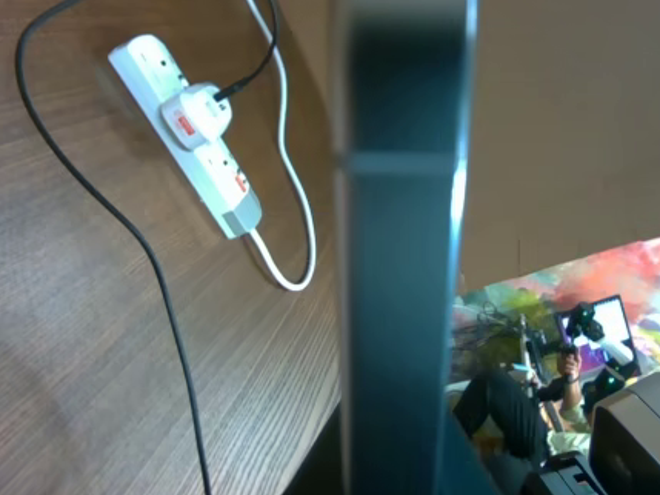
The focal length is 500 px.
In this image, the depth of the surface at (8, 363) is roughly 31.8 centimetres.
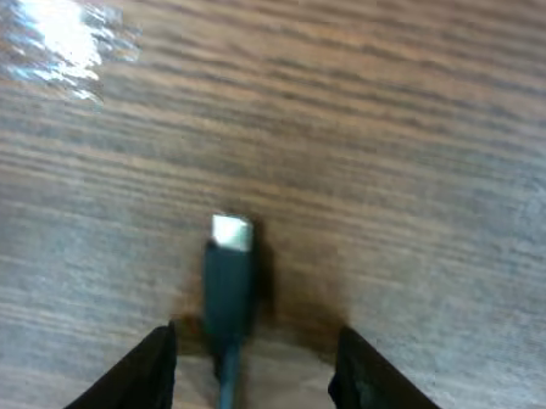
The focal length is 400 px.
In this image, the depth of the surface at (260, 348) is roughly 9.6 centimetres.
